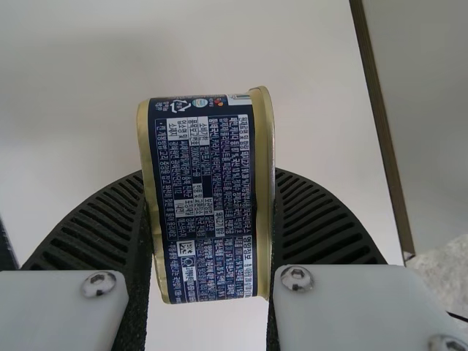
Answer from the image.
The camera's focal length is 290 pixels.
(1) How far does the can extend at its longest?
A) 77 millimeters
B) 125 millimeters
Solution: A
